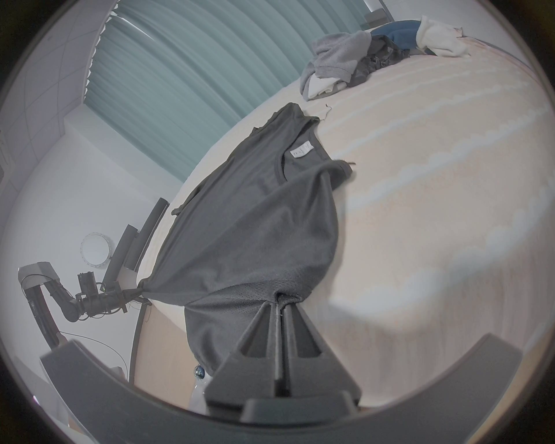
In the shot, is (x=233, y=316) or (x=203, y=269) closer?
(x=233, y=316)

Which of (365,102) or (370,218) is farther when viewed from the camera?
(365,102)

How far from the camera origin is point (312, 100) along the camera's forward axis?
318mm

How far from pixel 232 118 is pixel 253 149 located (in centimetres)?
150.8

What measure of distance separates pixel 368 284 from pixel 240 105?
70.75 inches

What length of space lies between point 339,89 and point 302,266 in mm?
389

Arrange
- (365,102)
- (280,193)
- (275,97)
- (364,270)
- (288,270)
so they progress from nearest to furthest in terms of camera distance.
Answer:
(364,270)
(288,270)
(280,193)
(365,102)
(275,97)

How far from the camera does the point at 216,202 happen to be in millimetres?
296

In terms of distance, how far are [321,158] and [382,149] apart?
0.072m

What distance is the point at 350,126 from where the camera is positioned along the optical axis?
0.563ft

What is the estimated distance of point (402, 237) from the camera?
0.260ft

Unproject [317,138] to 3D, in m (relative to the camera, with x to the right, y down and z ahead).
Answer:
(0.061, -0.127, 0.204)

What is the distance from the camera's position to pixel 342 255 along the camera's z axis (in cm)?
10.1

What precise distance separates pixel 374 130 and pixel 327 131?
3.01 inches

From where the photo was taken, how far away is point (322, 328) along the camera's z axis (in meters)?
0.084

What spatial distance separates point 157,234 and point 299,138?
935mm

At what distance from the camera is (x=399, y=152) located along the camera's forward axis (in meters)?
0.106

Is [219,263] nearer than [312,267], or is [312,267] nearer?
[312,267]

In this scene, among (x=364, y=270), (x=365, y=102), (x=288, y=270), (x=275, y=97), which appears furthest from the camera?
(x=275, y=97)

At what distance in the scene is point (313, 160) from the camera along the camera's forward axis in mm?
180

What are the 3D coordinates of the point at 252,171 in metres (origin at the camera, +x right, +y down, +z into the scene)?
(-0.046, -0.094, 0.267)

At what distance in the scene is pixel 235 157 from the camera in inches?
14.72

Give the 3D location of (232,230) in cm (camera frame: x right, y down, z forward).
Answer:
(-5.9, 1.1, 19.1)
